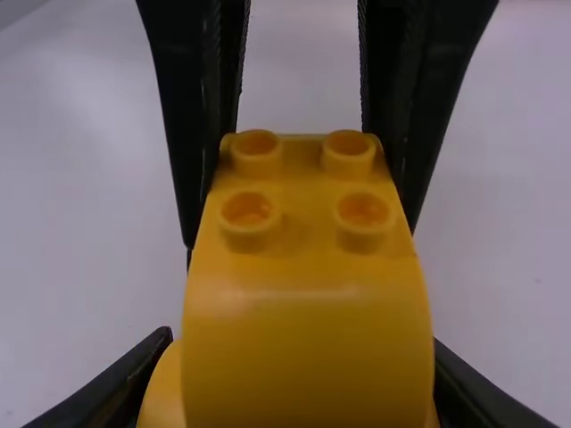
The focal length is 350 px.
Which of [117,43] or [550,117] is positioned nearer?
[550,117]

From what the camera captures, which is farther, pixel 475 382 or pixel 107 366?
pixel 107 366

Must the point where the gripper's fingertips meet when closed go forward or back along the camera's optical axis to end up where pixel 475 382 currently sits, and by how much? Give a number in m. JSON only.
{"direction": "back", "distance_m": 0.034}

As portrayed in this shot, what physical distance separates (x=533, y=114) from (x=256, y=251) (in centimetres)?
20.4

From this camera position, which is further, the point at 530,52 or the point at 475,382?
the point at 530,52

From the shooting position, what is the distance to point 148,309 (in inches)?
4.44

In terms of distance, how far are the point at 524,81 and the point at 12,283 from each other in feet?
0.913

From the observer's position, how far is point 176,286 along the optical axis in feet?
0.389

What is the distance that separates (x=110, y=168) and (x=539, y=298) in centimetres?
17.8

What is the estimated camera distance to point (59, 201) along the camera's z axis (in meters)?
0.146

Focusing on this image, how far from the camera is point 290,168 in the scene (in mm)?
61

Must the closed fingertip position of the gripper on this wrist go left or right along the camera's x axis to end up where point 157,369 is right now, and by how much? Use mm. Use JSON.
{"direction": "left", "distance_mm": 26}

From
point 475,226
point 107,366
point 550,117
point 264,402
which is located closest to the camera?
point 264,402

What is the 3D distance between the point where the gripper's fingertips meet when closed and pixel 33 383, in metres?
0.073

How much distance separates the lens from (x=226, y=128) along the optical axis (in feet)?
0.257

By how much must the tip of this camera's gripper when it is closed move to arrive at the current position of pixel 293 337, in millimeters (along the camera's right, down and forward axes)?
(0, -19, -50)

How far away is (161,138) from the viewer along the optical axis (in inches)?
6.92

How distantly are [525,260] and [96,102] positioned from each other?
0.225 m

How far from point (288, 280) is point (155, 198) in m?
0.116

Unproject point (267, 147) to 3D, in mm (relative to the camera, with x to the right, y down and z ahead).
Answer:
(-3, -13, 62)

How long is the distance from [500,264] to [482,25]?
9.6cm

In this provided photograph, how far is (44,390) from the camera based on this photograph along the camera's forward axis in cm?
9.7

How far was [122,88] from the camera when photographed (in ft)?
0.690

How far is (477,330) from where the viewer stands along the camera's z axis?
0.107 meters

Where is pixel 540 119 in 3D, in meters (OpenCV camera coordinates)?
(0.135, -0.052, 0.184)

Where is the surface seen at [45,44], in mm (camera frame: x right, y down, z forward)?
(-178, -129, 256)

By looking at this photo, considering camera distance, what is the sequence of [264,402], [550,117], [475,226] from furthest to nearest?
1. [550,117]
2. [475,226]
3. [264,402]
